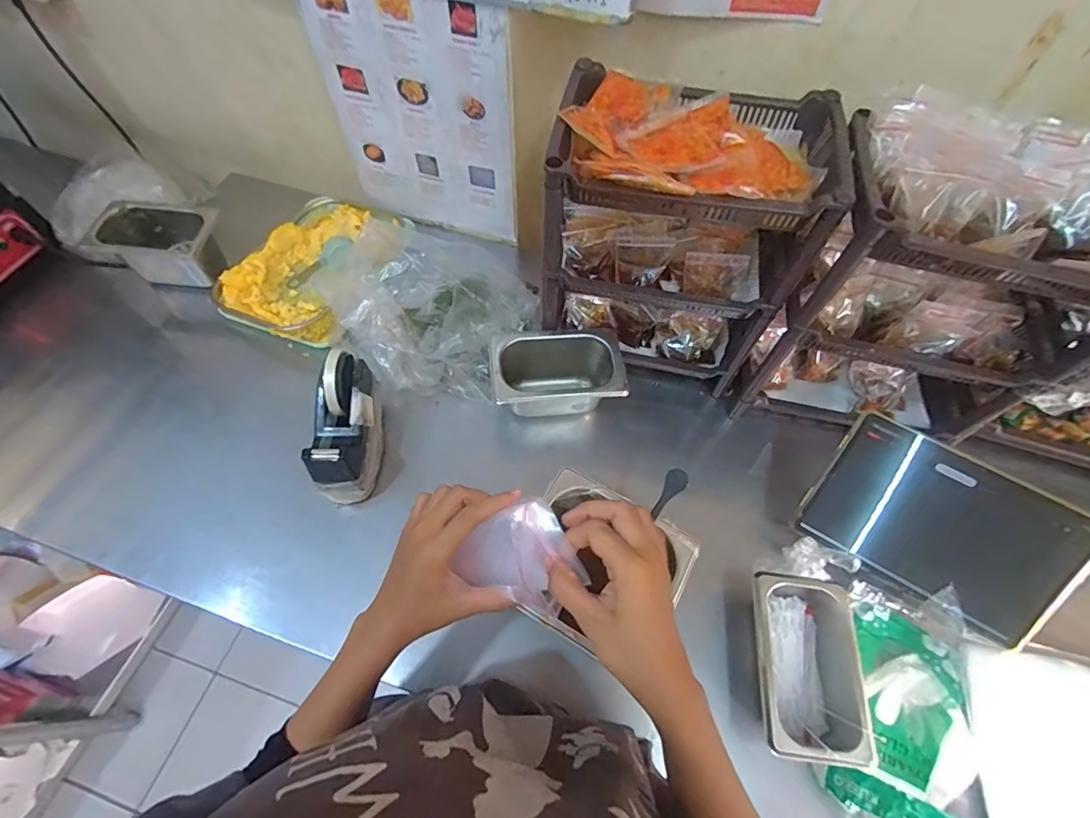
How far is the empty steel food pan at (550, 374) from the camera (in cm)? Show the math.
Edge pixels: (490, 378), (625, 368)
Actual size: about 19.2 cm
Size in the image = sqrt((625 - 490)^2 + (378 - 368)^2) = 135 px
Focal length: about 480 px
Distance from the camera = focal length * actual size / size in the image = 480 * 19.2 / 135 = 68.3 cm
